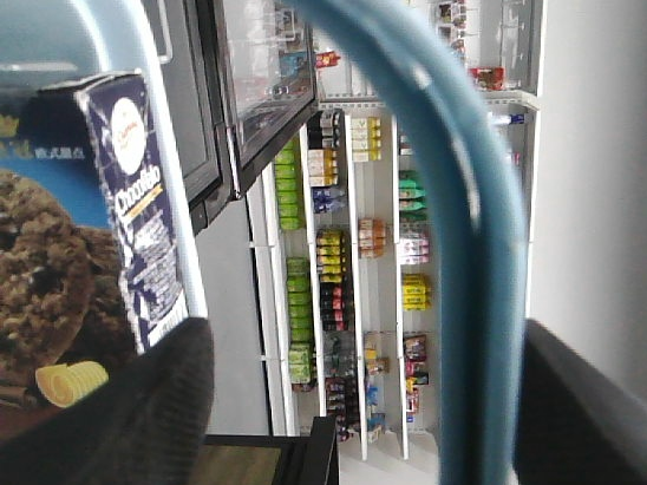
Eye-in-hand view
Q1. camera to the cookies @ [71, 247] distance pls
Reply in plain English.
A1. 7.1 inches from the camera.

Q2. Need to know: does aligning with the cookies @ [71, 247] require a leftward move of the jaws? (yes/no)
A2. yes

